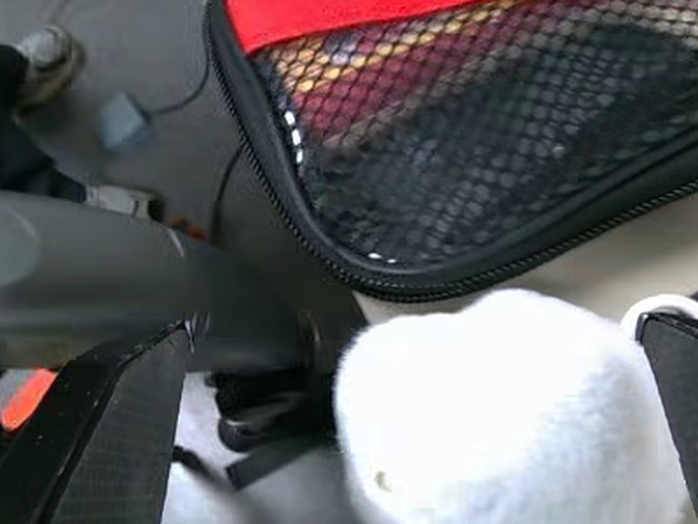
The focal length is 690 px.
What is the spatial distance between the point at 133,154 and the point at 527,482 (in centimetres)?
106.8

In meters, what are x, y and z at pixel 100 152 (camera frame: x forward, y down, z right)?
(1.096, -0.173, -0.396)

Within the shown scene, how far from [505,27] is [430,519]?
0.119 meters

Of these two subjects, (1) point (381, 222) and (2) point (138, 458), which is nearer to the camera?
(2) point (138, 458)

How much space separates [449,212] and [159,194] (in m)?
0.955

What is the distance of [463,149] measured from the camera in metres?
0.159

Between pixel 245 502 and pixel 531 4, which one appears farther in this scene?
pixel 245 502

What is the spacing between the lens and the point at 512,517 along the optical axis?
10.3 centimetres

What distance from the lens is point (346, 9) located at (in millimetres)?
179

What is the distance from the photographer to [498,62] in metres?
0.166

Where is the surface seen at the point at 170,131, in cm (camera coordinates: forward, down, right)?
(109.1, -20.5, -28.2)

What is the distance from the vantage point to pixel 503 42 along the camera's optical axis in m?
0.168

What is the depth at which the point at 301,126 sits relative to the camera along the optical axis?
0.166m

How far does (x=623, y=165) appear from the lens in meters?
0.152

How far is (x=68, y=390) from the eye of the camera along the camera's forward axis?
0.076 metres

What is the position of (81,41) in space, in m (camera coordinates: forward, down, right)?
(1.179, -0.377, -0.458)

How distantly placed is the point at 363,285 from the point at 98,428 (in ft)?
0.300

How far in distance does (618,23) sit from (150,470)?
5.74 inches

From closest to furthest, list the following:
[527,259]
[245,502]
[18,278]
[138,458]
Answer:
[138,458], [527,259], [18,278], [245,502]

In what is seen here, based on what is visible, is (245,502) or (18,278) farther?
(245,502)

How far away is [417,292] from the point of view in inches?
6.00

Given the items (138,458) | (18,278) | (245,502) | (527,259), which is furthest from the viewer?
(245,502)

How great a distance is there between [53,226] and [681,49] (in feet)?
1.011
